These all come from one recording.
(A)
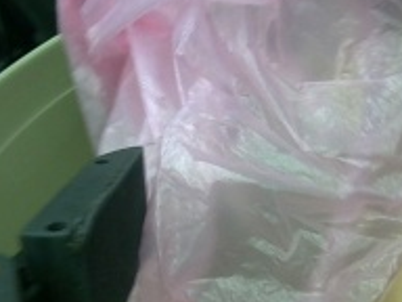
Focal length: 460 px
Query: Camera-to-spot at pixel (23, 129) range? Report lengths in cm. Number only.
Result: 29.4
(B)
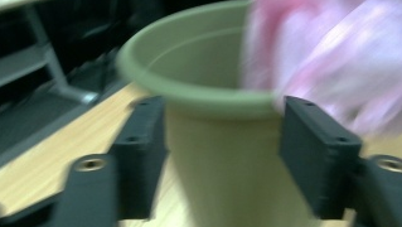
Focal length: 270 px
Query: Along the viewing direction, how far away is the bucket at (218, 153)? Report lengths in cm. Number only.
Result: 18.2
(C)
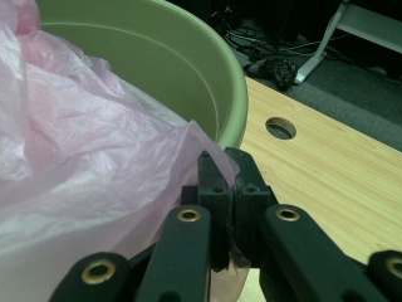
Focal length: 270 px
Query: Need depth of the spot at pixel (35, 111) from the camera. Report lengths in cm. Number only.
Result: 12.0
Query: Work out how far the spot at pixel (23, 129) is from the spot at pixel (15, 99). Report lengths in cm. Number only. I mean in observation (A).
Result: 1.8
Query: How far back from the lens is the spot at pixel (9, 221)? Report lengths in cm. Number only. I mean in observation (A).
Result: 27.4
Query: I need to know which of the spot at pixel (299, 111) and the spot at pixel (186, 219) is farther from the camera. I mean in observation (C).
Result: spot at pixel (299, 111)
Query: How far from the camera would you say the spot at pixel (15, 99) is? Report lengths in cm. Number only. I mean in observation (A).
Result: 29.1
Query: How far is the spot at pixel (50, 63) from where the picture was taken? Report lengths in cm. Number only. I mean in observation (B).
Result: 189.6
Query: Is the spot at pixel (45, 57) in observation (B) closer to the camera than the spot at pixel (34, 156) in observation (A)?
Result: no
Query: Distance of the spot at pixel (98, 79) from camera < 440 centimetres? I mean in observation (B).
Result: yes
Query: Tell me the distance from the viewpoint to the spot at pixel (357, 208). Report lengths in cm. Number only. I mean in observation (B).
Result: 7.2
